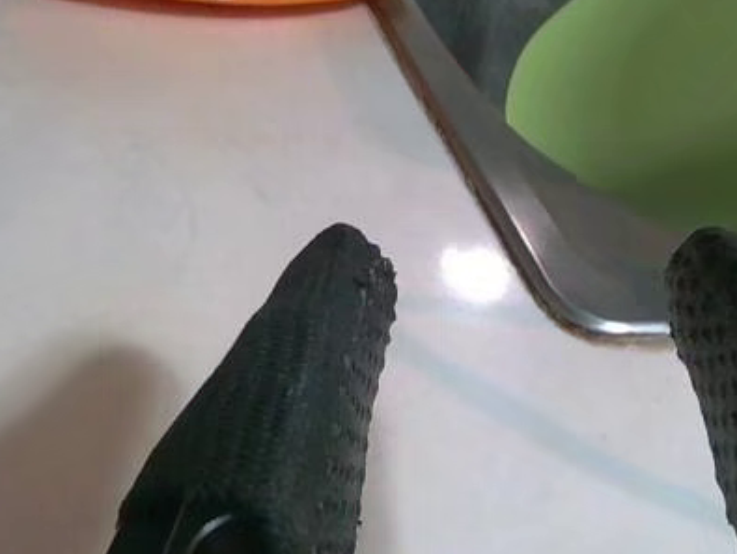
I need to know which is nearer the camera, the spot at pixel x=461, y=219 or the spot at pixel x=392, y=56.
The spot at pixel x=461, y=219
Can you tell me whether the spot at pixel x=528, y=193 or the spot at pixel x=472, y=278 is closer to the camera?
The spot at pixel x=472, y=278
Please compare the spot at pixel x=71, y=262 and the spot at pixel x=459, y=174 and say which is nearer to the camera.
The spot at pixel x=71, y=262
the depth at the spot at pixel x=146, y=310?
Approximately 17 centimetres
What's the spatial distance between the spot at pixel x=461, y=219 and the spot at pixel x=472, y=278?
Approximately 3 centimetres
